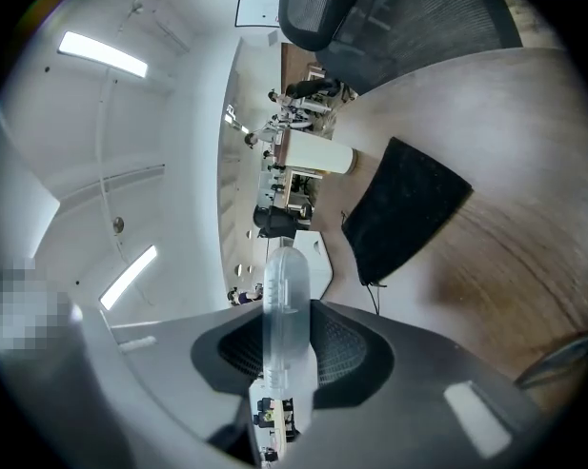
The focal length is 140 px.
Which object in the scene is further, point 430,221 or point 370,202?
point 370,202

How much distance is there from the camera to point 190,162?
2220mm

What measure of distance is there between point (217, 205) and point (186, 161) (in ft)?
3.524

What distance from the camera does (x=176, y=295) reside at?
345.8 centimetres

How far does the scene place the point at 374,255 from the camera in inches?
8.24

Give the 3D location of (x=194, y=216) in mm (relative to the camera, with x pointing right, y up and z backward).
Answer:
(-2146, 388, -2754)

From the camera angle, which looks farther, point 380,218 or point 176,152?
point 176,152

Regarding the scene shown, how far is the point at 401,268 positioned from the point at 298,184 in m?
4.094

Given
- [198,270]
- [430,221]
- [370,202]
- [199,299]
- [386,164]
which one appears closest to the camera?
[430,221]

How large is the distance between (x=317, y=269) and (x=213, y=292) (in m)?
4.706

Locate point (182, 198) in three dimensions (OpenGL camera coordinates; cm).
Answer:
(-233.1, 75.1, -252.8)

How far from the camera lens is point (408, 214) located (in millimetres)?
154

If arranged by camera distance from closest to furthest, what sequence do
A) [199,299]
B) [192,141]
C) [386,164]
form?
1. [386,164]
2. [192,141]
3. [199,299]

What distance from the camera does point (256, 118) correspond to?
185.58 inches

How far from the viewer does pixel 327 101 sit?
277.5cm

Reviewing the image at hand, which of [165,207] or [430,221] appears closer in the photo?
[430,221]

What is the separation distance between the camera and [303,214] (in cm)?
216.6

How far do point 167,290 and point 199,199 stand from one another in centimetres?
271.6

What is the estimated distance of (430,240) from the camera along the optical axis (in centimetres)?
12.3

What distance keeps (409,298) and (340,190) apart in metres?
0.310

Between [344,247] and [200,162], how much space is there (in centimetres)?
302.2

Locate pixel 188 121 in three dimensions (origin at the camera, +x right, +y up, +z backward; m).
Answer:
(-1.932, 2.053, -1.845)

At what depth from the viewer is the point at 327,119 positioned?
2768 mm
